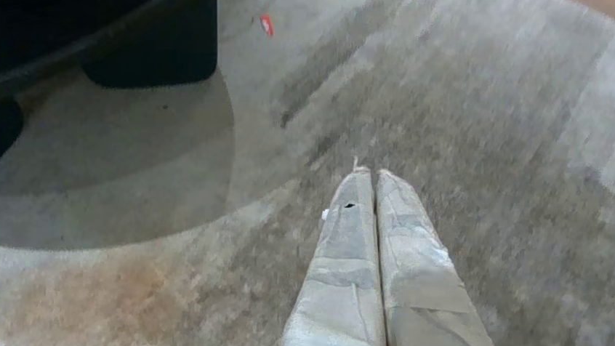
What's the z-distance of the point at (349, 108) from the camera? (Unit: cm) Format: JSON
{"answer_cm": 91.7}

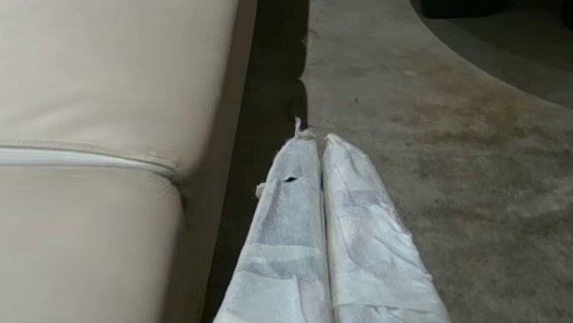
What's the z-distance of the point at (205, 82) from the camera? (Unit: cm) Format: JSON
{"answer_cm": 57.6}

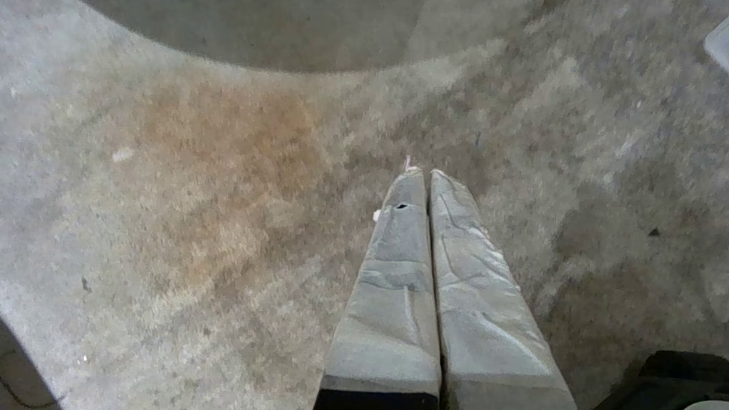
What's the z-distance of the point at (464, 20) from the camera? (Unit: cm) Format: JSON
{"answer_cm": 63.3}

